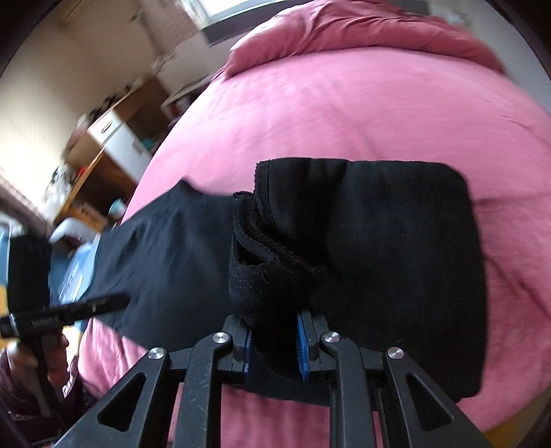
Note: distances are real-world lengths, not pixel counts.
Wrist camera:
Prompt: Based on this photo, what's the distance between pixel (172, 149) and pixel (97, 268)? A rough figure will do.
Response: That's roughly 35cm.

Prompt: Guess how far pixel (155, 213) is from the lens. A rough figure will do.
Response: Somewhere near 33cm.

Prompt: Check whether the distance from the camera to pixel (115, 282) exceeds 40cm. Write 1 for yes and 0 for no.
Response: 0

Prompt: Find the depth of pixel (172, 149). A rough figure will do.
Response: It's roughly 48cm from the lens.

